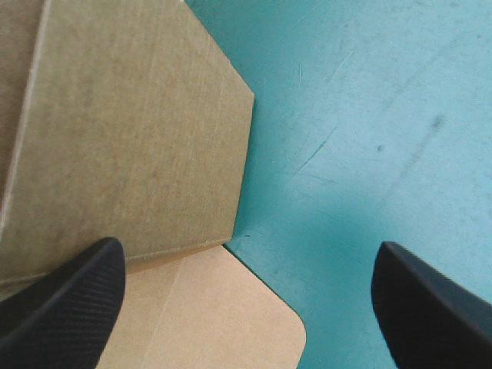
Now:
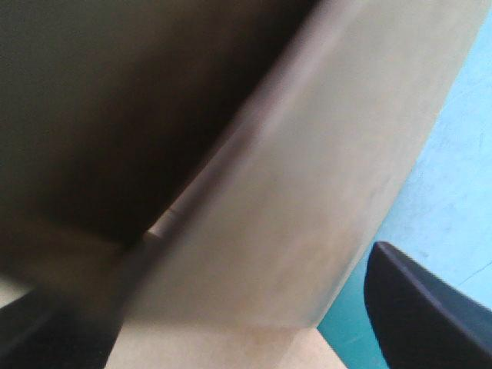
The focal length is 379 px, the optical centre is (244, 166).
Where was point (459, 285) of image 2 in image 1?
[298, 172]
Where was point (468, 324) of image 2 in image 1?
on the gripper
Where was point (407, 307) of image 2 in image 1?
on the gripper
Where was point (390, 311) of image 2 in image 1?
on the gripper
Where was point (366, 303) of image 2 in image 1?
on the gripper
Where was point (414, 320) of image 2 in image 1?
on the gripper
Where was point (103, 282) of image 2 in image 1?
on the gripper
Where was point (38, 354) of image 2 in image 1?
on the gripper
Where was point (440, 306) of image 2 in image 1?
on the gripper
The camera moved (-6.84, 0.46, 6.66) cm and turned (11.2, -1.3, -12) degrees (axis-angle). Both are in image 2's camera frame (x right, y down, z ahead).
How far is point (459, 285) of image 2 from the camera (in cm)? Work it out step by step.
In image 1: (298, 172)
Lens distortion: small
With the camera's turn undone = (298, 172) rotated by (-11.2, 1.3, 12) degrees = (298, 259)
Disparity in x = 298 - 459 = -161 px
Pixels from centre = 298 - 244 = 54 px
Depth = (focal length * move right - pixels from centre * move ahead) / disparity = (379 * (-6.84) - 54 * 6.66) / (-161) = (-2592.36 - 359.64) / (-161) = -2952 / (-161) = 18.3 cm
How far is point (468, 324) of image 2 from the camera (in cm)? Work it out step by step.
In image 1: it moves with the camera, so can't triangulate
Depth by eye ~ 7.6 cm
